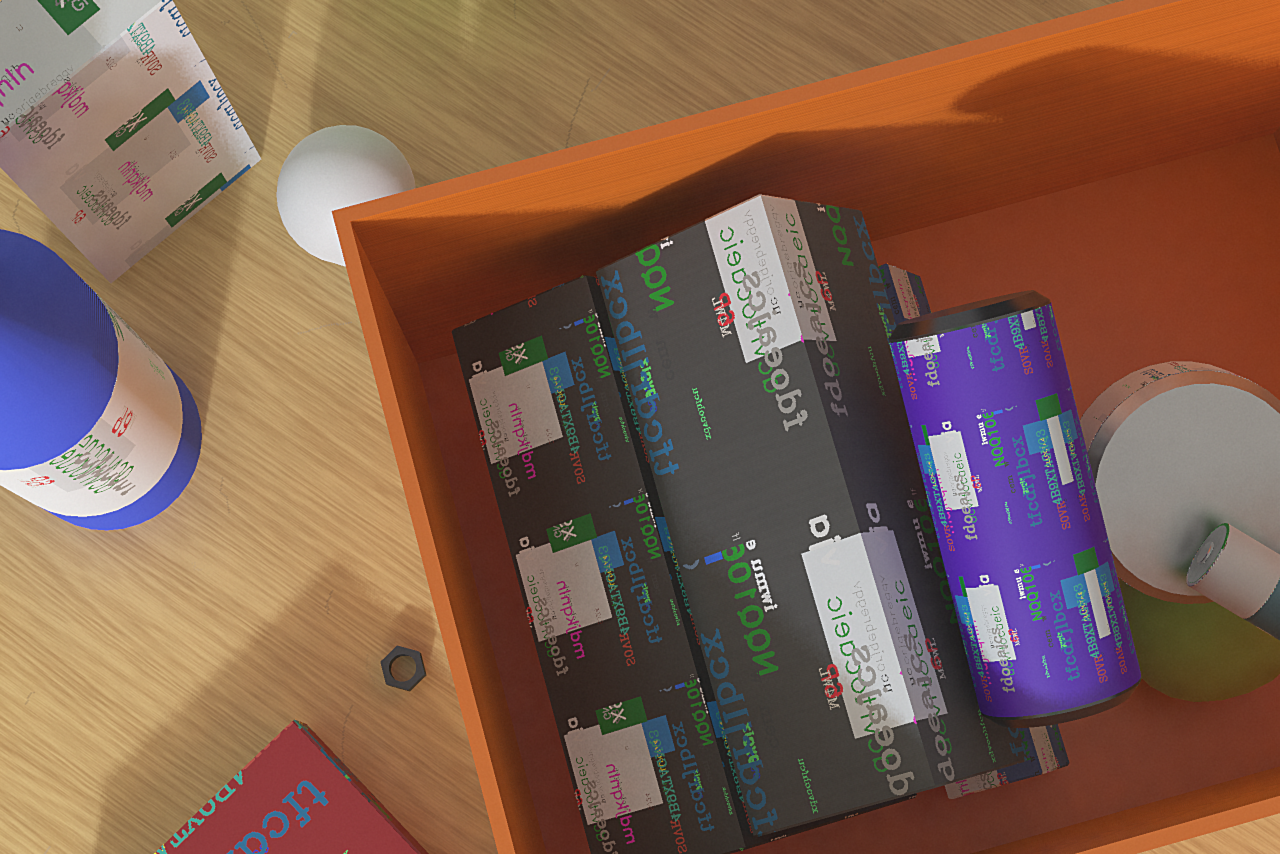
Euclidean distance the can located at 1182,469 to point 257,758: 36.6 cm.
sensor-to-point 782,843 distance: 90.4 cm.
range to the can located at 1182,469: 81.1 cm.
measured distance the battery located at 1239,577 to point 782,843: 22.0 cm.
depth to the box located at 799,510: 73.9 cm.
